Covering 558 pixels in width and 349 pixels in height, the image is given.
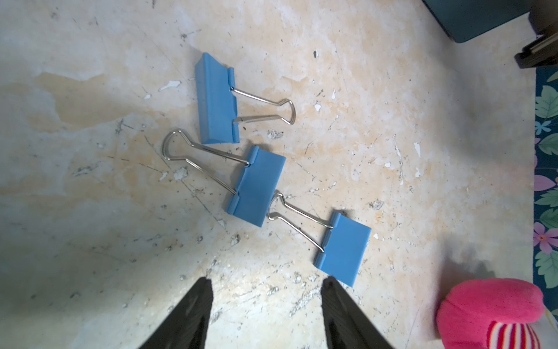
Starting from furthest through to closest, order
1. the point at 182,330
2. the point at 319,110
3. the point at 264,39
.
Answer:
the point at 319,110 > the point at 264,39 > the point at 182,330

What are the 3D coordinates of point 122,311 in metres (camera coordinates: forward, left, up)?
(0.115, 0.087, -0.076)

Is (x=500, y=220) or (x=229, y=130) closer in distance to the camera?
(x=229, y=130)

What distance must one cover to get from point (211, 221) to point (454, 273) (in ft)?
1.16

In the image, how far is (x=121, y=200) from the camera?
0.12 m

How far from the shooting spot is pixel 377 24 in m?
0.22

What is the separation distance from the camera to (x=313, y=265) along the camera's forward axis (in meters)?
0.17

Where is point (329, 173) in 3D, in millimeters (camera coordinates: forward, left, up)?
(185, -56, 2)

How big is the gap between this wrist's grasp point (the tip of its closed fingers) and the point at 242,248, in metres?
0.06

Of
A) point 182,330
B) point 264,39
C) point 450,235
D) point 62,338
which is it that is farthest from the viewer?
point 450,235

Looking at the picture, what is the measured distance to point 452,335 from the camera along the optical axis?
231 mm

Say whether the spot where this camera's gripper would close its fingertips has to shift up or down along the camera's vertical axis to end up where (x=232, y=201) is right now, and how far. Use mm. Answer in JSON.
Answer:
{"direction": "up", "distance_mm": 34}

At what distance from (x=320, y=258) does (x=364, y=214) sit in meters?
0.07

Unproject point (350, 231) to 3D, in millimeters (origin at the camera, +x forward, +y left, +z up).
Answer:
(174, -72, -46)

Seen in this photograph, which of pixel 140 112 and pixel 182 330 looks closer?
pixel 182 330

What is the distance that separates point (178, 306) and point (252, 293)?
8.9 centimetres

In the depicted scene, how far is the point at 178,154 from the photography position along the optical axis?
130 mm

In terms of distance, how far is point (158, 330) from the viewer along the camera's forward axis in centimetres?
6.2

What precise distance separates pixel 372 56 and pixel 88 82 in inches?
9.98

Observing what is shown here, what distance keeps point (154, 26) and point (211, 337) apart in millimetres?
200

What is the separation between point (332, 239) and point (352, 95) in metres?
0.14

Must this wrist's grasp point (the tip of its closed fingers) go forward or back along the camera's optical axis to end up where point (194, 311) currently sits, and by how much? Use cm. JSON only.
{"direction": "back", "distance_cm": 2.4}

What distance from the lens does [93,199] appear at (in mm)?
111

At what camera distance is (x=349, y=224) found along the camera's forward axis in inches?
6.90

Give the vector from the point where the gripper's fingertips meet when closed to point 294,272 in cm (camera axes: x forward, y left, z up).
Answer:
(7.0, -2.0, -2.7)

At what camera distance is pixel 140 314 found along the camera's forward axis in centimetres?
11.9

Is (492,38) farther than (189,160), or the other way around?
(492,38)
